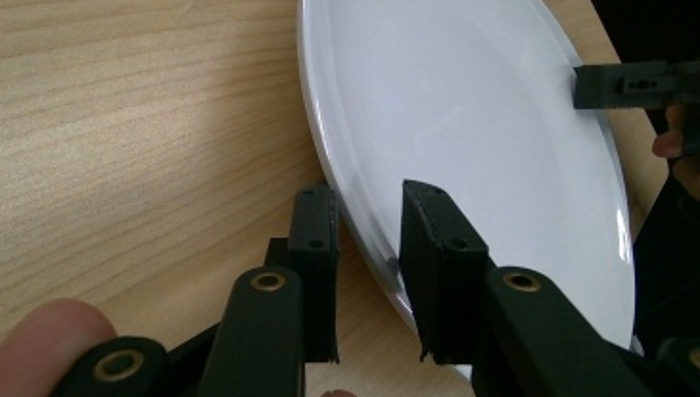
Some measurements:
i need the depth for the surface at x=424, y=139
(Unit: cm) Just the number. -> 17.3
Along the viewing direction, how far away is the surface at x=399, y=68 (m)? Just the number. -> 0.172
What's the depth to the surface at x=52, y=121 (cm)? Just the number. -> 10.1
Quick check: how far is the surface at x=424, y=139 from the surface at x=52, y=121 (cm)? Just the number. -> 12.9
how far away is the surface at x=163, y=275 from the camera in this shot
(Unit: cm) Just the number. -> 10.9
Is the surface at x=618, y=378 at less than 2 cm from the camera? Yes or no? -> No
